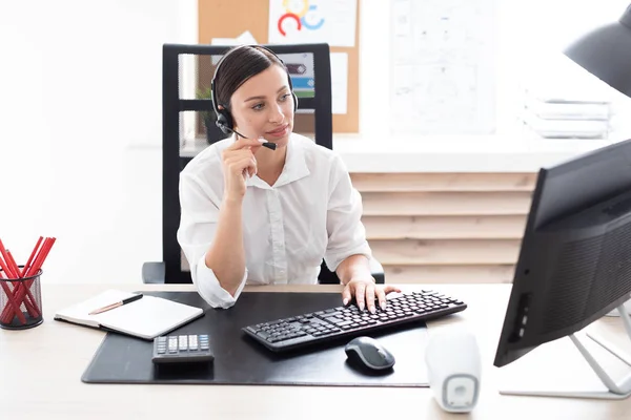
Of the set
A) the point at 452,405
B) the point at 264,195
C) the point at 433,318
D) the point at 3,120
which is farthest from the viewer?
the point at 3,120

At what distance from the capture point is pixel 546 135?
8.98 ft

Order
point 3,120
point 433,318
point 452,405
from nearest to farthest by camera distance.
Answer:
1. point 452,405
2. point 433,318
3. point 3,120

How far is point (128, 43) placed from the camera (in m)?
2.75

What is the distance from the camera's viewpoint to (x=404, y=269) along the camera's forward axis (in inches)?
111

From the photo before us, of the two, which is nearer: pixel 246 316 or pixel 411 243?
pixel 246 316

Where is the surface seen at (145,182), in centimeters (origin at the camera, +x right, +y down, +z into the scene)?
(-61, -10, 284)

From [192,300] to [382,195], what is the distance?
129 centimetres

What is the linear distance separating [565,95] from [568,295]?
1.79 metres

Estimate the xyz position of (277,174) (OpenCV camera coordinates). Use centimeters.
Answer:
(-9, -8, 180)

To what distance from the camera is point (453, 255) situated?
2.81 m

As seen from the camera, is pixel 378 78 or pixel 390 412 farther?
pixel 378 78

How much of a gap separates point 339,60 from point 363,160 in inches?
17.8

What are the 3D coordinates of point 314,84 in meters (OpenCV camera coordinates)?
(0.00, -0.30, 1.92)

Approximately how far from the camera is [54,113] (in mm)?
2775

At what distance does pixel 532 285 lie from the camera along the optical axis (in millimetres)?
1021

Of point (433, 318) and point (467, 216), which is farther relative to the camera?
point (467, 216)

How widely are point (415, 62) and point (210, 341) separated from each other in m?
1.88

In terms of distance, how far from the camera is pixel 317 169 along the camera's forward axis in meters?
1.83

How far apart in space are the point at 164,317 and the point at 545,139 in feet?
5.71

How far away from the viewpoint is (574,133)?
2725mm

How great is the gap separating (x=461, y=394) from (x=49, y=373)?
0.63 m

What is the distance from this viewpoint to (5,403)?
113cm
